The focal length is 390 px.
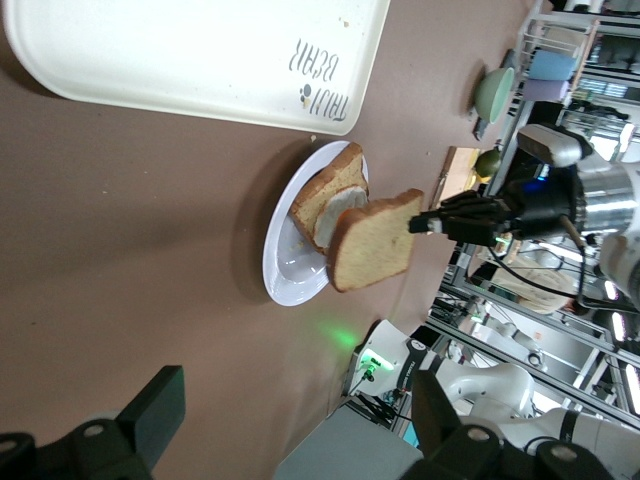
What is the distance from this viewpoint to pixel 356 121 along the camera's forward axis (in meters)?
0.53

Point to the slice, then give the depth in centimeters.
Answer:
(372, 240), 49.2 centimeters

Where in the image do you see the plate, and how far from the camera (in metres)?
(284, 269), 0.474 metres

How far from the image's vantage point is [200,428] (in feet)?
1.62

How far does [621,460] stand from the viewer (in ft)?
2.28

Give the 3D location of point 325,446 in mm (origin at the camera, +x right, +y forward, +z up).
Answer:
(6, 965, -506)

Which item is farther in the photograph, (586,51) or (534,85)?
(534,85)

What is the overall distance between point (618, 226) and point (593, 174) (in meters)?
0.07

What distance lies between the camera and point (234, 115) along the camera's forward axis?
13.46 inches

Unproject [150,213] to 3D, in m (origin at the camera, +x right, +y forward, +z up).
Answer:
(-0.139, 0.311, 0.025)

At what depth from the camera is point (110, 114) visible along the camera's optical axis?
256 millimetres

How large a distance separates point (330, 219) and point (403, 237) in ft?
0.37

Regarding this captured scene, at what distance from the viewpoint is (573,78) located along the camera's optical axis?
1.14 meters

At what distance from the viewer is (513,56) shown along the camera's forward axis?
107.4 centimetres

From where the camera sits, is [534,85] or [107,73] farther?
[534,85]

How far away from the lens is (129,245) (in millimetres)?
306

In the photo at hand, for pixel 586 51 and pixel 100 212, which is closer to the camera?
pixel 100 212

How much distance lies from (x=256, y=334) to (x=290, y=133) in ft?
0.88

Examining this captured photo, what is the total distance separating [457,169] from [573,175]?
62.0cm
